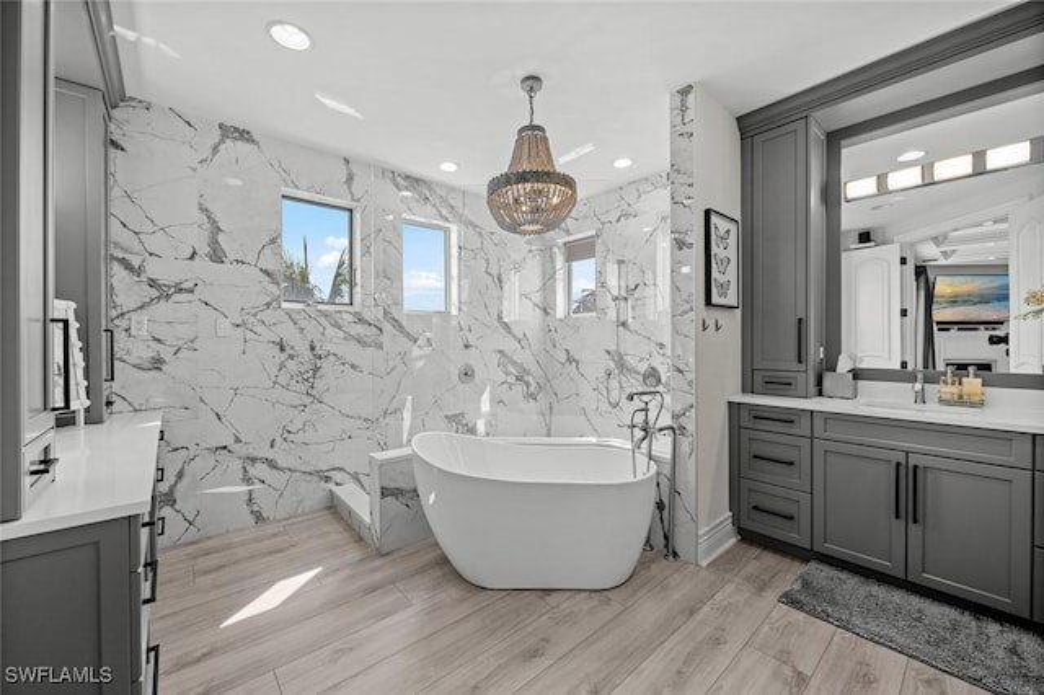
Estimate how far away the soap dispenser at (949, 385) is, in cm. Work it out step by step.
Opposite edges: (949, 366), (949, 403)
Real size ≈ 20.7 cm
Size in the image = 403 − 366 = 37 px
Focal length ≈ 460 px
Depth = focal length × real size / size in the image = 460 × 20.7 / 37 = 257.4 cm
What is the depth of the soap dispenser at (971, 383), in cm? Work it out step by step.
Opposite edges: (972, 366), (973, 406)
Real size ≈ 21.3 cm
Size in the image = √((973 − 972)² + (406 − 366)²) = 40 px
Depth = focal length × real size / size in the image = 460 × 21.3 / 40 = 244.9 cm
